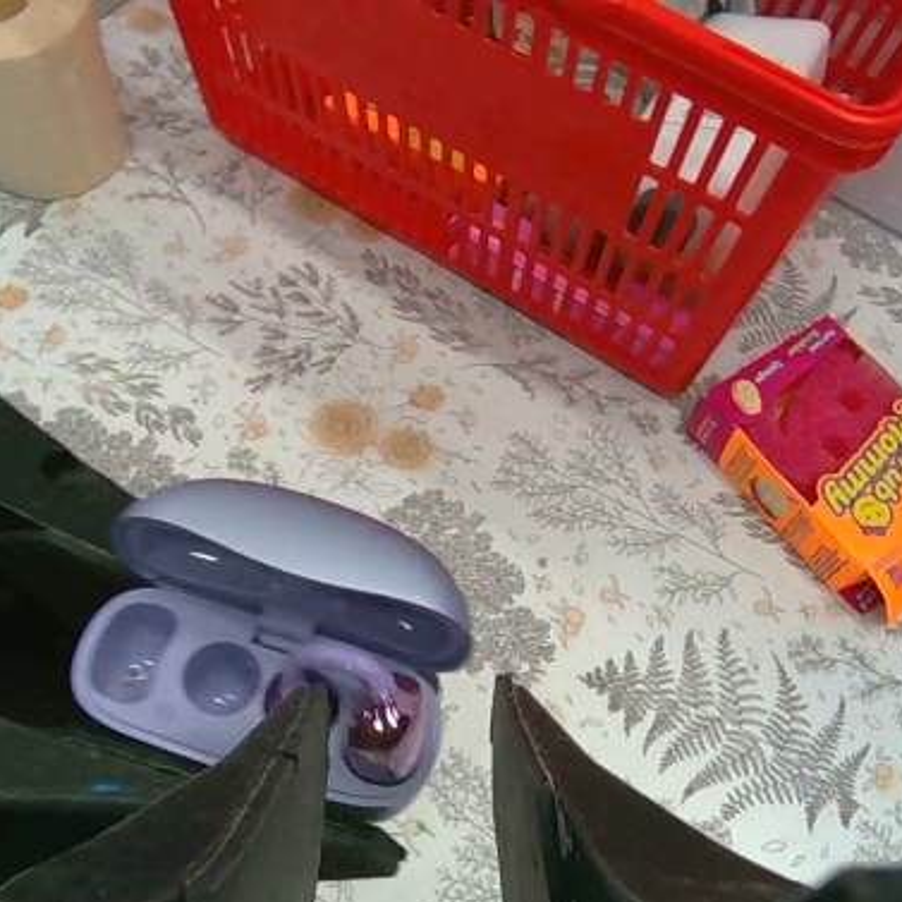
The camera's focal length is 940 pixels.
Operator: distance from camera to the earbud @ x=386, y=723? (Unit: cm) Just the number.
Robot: 15.4
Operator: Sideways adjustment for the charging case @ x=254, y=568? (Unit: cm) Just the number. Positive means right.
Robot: -2.6
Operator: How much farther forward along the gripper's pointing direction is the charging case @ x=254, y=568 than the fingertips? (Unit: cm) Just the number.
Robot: 2.1
